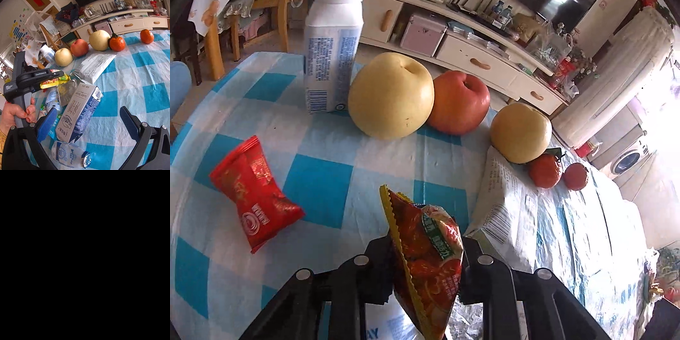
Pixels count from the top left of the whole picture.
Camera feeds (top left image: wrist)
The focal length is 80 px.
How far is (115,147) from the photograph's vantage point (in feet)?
0.328

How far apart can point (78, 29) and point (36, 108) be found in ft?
4.224

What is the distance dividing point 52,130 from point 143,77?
0.247m

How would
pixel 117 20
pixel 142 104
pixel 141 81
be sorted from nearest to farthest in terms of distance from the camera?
1. pixel 142 104
2. pixel 141 81
3. pixel 117 20

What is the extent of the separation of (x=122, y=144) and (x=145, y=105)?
0.081 metres

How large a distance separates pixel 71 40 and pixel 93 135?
157.3 cm

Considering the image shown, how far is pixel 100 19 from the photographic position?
0.891 meters

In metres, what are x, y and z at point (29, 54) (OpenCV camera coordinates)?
(-0.981, -0.541, 1.075)

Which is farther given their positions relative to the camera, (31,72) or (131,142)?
(31,72)

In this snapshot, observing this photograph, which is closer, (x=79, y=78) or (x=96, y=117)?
(x=96, y=117)

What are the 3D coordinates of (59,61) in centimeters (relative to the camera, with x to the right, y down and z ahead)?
(-10.9, -9.8, 31.6)

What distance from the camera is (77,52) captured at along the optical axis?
30.2 centimetres

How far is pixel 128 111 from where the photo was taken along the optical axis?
3.40 inches

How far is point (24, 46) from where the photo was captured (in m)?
1.009

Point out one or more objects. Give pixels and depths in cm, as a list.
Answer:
- milk carton (78, 112): 13.8 cm

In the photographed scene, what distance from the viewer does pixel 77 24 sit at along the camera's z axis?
3.273 ft

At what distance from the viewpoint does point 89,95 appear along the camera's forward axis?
0.472ft

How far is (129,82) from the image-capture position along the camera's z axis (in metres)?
0.156
